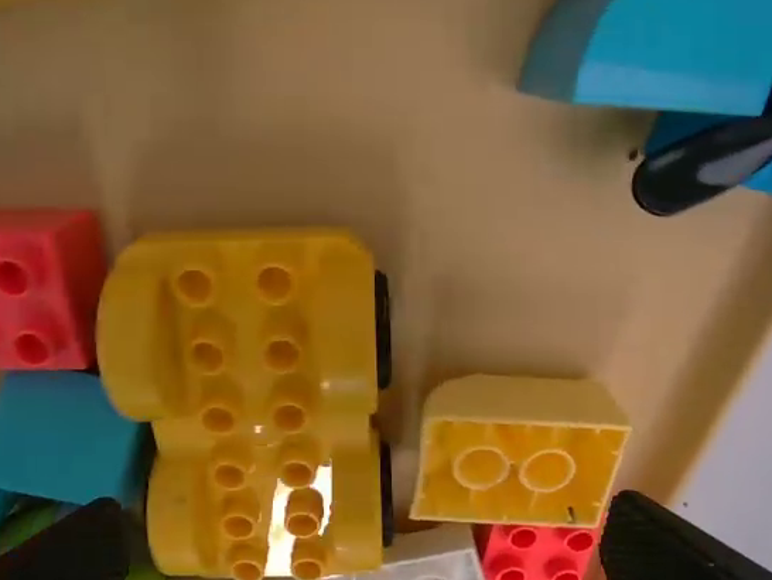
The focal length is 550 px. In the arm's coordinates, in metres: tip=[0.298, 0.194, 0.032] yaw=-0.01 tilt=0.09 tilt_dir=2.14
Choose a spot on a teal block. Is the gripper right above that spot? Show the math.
Teal block: at (62, 439)
Going straight down, the gripper lands at: (373, 423)
Gap right in the image ≈ -0.070 m
Gap up in the image ≈ -0.003 m
Image right, in the arm's axes = (cos(yaw), sin(yaw)) = (cos(-0.01), sin(-0.01)) = (1.000, -0.010)
Image up, in the arm's axes = (-sin(yaw), cos(yaw)) = (0.010, 1.000)
Move = gap right × image right + gap up × image up = -0.070 × (1.000, -0.010) + (-0.003) × (0.010, 1.000) = (-0.070, -0.002) m
Target = tip + move = (0.298, 0.194) + (-0.070, -0.002) = (0.228, 0.192) m
Distance to move = √((-0.070)² + (-0.002)²) = 0.070 m
Lined up (within 0.02 m)? 0.070 ≥ 0.02, so no
